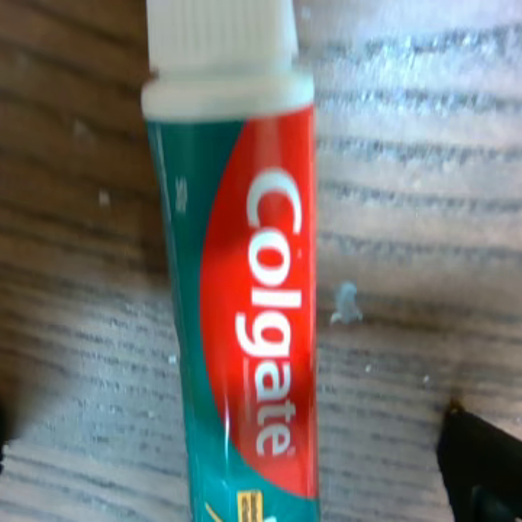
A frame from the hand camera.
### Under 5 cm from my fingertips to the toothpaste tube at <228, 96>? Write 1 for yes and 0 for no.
0

